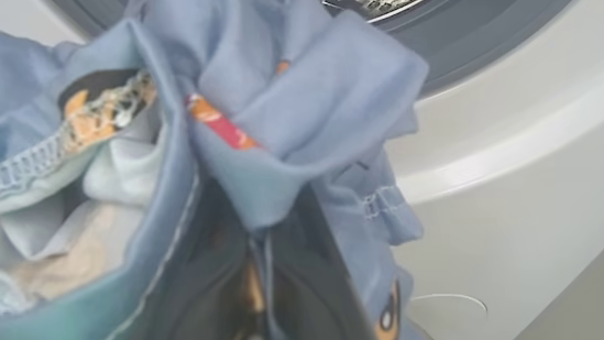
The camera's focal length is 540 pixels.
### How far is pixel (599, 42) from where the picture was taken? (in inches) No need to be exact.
12 inches

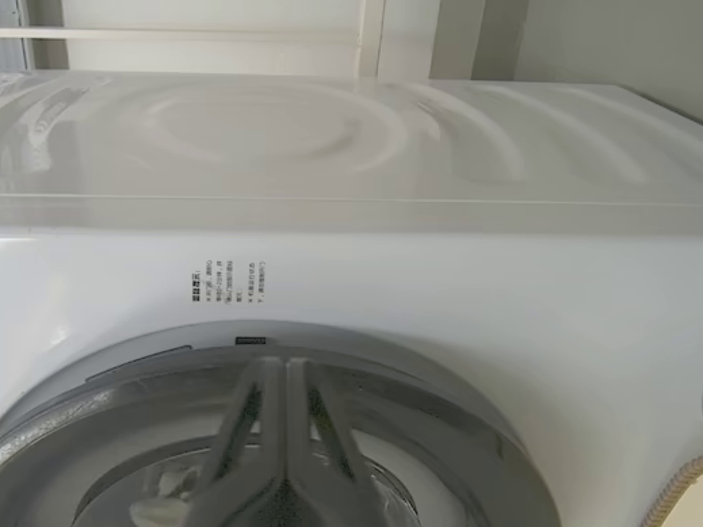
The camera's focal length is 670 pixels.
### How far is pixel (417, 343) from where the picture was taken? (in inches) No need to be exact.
17 inches

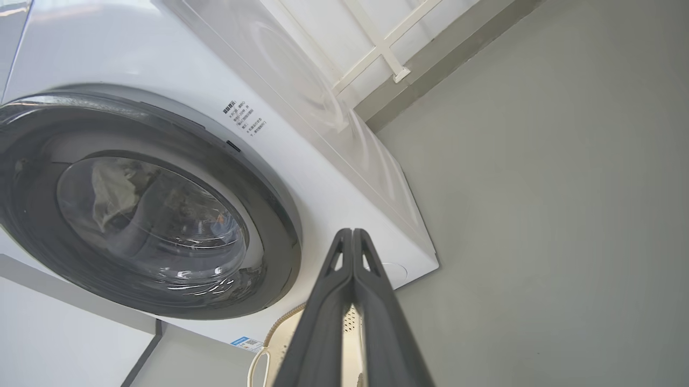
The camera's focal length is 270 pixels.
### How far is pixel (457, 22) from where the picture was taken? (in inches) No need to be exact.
40 inches

